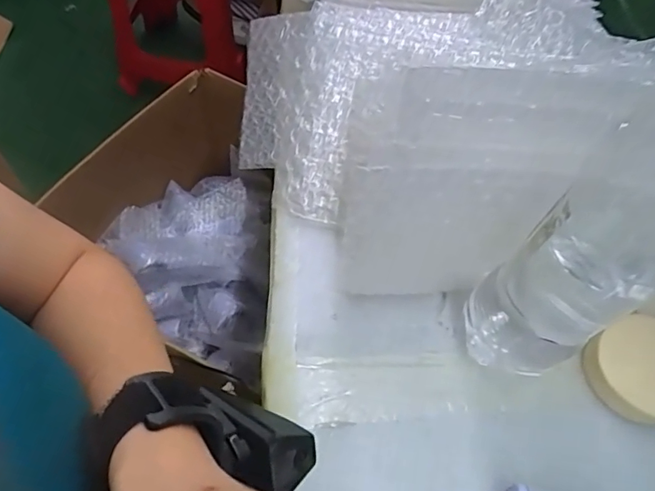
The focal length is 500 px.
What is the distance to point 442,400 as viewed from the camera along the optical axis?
30.8cm

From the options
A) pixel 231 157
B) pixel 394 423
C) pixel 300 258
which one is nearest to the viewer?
pixel 394 423

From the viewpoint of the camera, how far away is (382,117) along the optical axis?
28.6 cm

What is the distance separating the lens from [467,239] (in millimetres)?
280

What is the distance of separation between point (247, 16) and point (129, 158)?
0.623 meters

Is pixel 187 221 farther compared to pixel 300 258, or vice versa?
pixel 187 221

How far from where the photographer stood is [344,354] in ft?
1.040

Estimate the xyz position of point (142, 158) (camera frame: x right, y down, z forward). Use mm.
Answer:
(-392, -183, 1042)

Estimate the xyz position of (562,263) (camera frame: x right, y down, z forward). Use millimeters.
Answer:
(111, 8, 238)

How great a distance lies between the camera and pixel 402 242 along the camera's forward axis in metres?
0.281

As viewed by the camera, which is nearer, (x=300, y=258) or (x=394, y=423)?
(x=394, y=423)

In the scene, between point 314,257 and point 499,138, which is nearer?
point 499,138

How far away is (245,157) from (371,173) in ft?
0.600

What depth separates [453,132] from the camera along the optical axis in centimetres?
23.8

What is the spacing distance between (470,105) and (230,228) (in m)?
0.706

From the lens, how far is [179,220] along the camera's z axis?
87.0 centimetres

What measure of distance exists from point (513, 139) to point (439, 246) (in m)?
0.076

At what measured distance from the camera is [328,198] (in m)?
0.354

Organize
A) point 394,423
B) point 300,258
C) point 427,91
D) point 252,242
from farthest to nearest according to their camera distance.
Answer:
point 252,242 > point 300,258 > point 394,423 > point 427,91

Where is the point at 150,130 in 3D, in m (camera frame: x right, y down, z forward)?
(-0.358, -0.232, 0.998)

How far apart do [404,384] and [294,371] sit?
69 millimetres

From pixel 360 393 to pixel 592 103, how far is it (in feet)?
0.650

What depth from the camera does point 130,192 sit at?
109.0 cm
